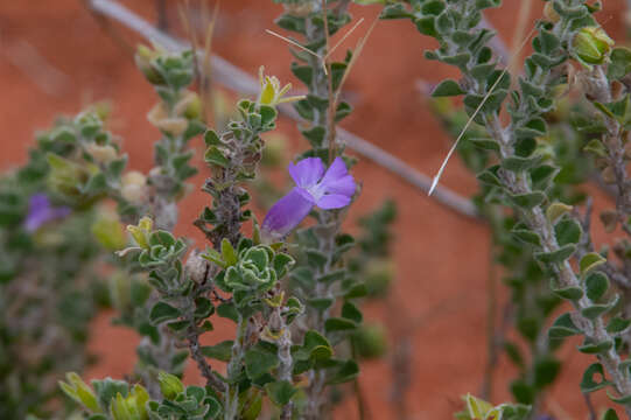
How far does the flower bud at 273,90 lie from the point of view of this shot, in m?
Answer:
0.271 m
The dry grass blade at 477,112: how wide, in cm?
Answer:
0.1 cm
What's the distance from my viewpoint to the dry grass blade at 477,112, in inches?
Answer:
11.3 in
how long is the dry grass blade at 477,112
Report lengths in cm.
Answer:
5.0 cm
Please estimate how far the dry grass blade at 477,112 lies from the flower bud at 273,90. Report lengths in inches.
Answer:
2.1 in
